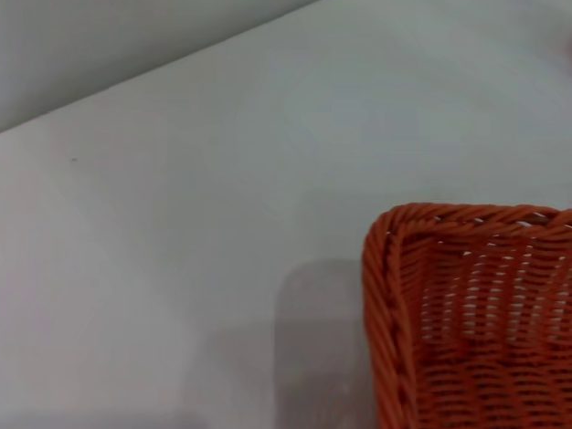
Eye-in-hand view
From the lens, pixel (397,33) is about 45.0 centimeters away.
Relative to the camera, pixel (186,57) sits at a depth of 41.0 centimeters.
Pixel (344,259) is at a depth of 31.5 centimeters.
